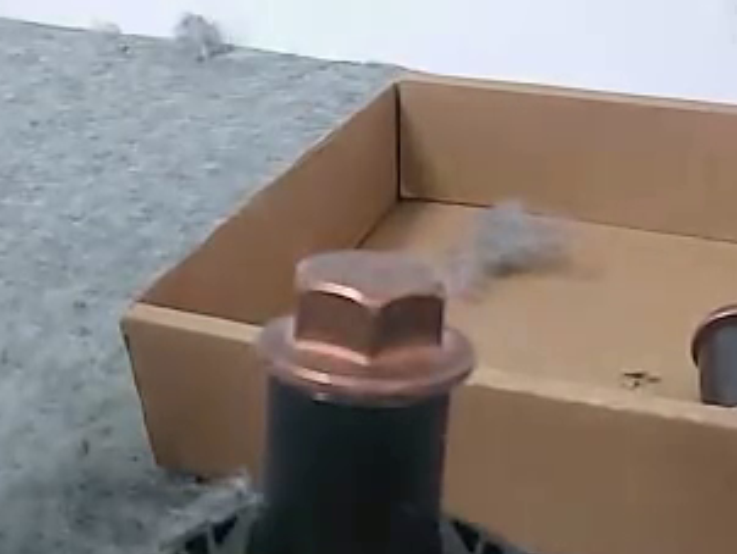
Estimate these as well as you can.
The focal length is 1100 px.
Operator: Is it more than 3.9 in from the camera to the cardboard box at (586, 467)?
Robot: Yes
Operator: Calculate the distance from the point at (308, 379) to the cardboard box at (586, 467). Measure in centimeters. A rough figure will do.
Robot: About 11 cm
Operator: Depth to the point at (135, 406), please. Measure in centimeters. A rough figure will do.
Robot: About 27 cm
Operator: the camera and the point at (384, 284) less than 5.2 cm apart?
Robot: No
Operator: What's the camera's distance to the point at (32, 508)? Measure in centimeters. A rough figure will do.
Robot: About 24 cm
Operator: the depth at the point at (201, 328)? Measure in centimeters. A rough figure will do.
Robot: About 22 cm
